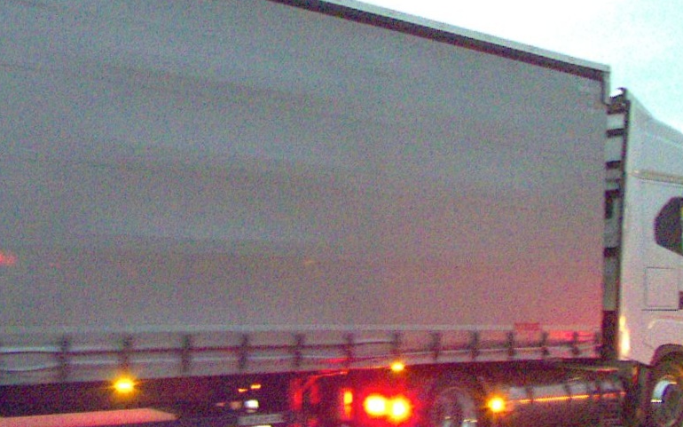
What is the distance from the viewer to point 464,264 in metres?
8.66

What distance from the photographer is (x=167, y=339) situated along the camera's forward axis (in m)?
6.40

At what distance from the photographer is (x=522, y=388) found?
951cm

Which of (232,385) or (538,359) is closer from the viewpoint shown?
(232,385)

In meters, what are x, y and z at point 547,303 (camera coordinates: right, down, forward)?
(2.07, 0.91, 9.63)

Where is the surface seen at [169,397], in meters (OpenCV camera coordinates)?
(-1.39, 1.45, 7.04)

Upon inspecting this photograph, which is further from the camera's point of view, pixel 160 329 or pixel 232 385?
pixel 232 385

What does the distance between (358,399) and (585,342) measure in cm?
338

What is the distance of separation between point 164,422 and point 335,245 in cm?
204

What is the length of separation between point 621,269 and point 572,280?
0.88 m

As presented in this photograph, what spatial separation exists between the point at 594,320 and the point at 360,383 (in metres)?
3.56

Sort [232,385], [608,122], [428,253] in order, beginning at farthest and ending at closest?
1. [608,122]
2. [428,253]
3. [232,385]

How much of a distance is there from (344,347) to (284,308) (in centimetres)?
70

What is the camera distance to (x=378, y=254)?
7925 mm

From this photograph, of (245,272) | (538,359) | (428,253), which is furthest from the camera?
(538,359)

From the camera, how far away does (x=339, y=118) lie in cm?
769

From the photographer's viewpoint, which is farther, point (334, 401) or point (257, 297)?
point (334, 401)

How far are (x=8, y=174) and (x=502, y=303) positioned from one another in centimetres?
521

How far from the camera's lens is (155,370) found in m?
6.42

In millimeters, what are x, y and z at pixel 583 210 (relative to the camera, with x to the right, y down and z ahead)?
(2535, 4, 10297)

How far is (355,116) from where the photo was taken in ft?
25.7

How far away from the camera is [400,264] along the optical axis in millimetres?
8189

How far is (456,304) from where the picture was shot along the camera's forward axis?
8.65m
